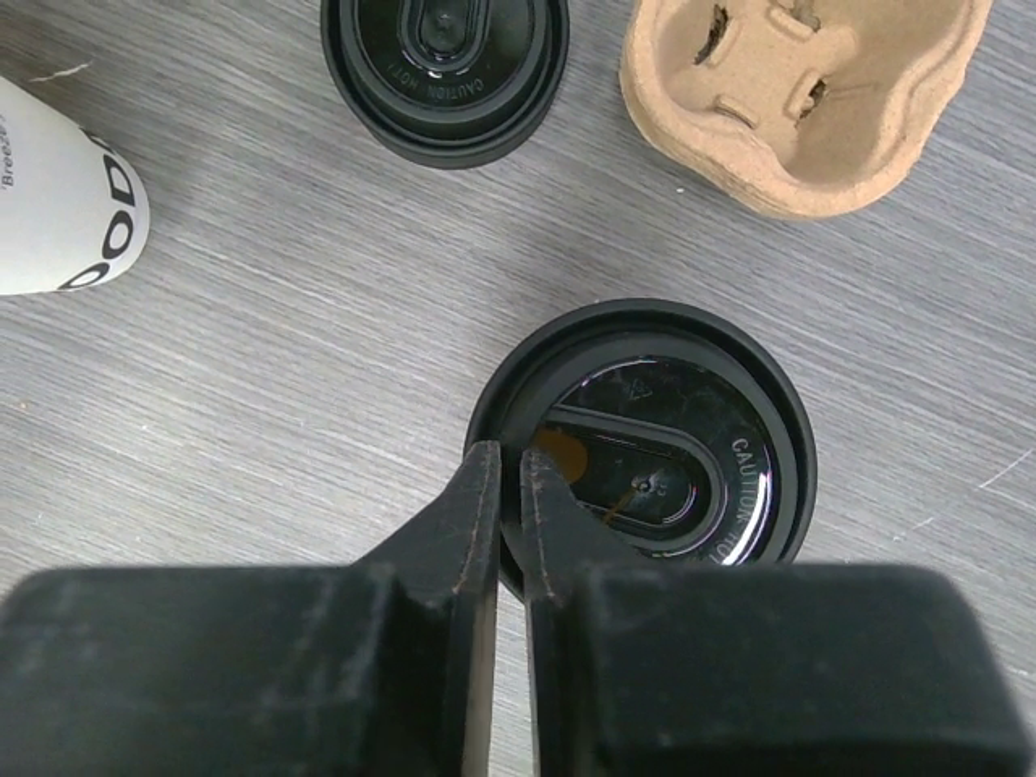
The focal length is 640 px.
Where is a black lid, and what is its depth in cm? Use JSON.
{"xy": [450, 81], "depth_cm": 21.9}
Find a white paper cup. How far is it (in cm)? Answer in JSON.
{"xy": [73, 201], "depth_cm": 20.7}
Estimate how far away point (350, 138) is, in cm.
25.9
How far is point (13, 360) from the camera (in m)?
0.265
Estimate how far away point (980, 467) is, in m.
0.280
